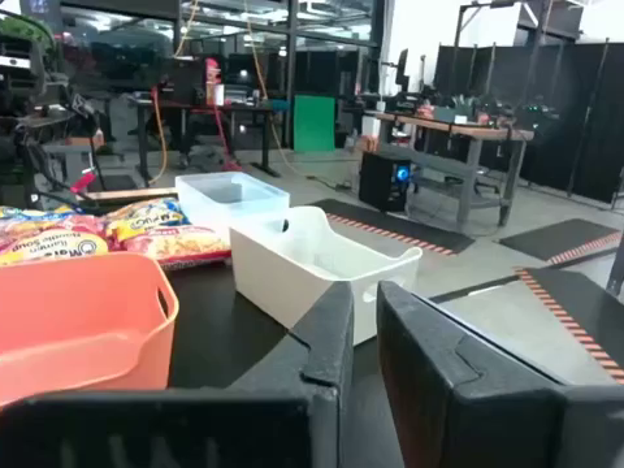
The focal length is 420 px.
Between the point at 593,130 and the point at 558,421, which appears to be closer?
the point at 558,421

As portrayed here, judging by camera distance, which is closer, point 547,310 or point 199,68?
point 547,310

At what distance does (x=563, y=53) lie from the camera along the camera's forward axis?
13.490ft

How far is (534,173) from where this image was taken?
453.2cm

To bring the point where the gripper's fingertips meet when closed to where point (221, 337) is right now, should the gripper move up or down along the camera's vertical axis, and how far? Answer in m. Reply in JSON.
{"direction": "down", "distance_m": 0.074}

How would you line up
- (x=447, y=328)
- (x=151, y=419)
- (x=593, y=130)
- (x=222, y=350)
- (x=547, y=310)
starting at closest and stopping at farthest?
(x=151, y=419) < (x=447, y=328) < (x=222, y=350) < (x=547, y=310) < (x=593, y=130)

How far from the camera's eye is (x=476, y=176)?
10.794 feet

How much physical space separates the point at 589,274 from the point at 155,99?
3581 mm

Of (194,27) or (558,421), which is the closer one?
(558,421)

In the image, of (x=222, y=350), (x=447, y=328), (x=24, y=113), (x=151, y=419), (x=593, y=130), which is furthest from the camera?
(x=593, y=130)

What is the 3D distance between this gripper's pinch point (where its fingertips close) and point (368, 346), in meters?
0.293

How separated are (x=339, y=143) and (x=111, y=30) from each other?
103.43 inches

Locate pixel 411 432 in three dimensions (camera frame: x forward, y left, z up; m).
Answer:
(0.079, -0.019, -0.037)

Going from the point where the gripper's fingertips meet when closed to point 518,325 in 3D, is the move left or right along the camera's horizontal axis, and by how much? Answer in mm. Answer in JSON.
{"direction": "right", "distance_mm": 963}

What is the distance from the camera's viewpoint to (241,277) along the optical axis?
455mm

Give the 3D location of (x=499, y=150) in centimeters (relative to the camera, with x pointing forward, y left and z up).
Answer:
(387.7, -176.2, 78.5)

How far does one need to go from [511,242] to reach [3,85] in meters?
3.070

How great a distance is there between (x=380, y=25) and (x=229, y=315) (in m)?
5.205

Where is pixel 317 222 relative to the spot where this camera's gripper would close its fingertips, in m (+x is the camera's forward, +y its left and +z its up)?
(0.435, 0.007, 0.032)

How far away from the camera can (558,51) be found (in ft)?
13.437

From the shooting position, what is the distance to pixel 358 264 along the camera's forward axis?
508mm

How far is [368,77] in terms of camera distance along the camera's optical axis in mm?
4934

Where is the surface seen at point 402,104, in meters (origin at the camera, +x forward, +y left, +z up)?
(3.741, -0.810, 1.153)

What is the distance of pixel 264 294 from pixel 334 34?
4.901 meters

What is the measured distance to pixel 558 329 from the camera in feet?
6.458

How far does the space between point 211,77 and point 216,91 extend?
0.128m

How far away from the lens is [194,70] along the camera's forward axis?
3.780m
